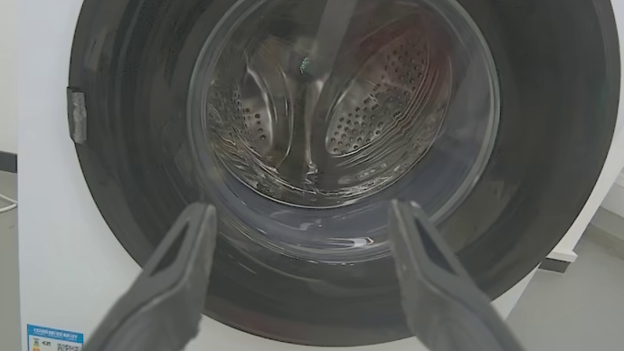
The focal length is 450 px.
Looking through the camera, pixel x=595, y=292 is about 129.0 centimeters away.
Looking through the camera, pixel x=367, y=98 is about 49.2 centimeters away.
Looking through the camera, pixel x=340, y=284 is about 49.0 centimeters away.
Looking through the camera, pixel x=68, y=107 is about 38.6 centimeters away.
